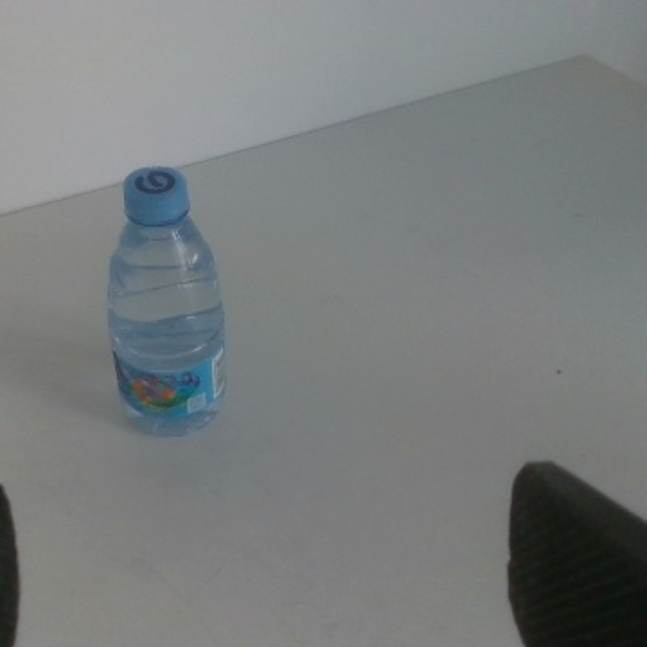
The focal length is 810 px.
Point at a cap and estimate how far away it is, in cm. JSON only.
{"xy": [155, 186], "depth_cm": 39.2}
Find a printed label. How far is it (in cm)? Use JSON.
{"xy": [162, 394], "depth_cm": 45.0}
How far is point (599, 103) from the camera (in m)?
0.775
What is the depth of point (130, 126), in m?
0.645
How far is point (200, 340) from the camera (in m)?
0.439
